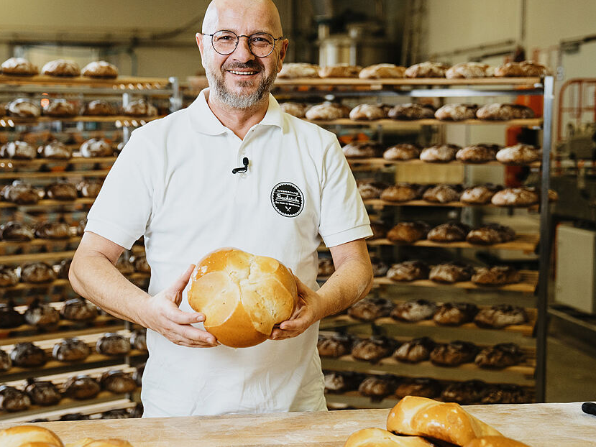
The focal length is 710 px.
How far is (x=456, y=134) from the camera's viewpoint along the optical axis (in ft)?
32.0

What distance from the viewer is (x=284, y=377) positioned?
1820mm

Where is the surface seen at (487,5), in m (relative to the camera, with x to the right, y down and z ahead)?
(2.27, -2.62, 8.68)

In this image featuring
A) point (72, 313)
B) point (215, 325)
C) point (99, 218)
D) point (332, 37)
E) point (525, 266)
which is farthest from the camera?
point (332, 37)

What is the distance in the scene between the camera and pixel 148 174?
1.81m

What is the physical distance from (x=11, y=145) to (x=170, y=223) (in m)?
2.38

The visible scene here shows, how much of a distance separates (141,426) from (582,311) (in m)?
5.26

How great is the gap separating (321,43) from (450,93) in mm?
6895

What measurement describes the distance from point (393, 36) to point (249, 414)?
10.5m

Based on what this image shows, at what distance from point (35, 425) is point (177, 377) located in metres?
0.73

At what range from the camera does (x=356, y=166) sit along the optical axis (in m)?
4.32

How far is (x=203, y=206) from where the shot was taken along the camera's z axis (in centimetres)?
181

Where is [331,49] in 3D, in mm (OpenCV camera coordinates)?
(466, -2463, 10130)

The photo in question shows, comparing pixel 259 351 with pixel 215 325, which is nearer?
pixel 215 325

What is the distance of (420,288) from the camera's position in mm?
7305

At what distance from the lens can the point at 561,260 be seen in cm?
603

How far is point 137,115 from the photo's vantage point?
13.2ft

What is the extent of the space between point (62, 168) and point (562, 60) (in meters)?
5.23

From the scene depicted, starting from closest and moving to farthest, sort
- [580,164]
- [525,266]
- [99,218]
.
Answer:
[99,218] < [580,164] < [525,266]

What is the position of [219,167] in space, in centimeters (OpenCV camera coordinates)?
(-20, -14, 183)

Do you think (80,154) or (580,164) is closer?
(80,154)

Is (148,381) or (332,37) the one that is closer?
(148,381)

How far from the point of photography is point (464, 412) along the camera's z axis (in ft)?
3.69
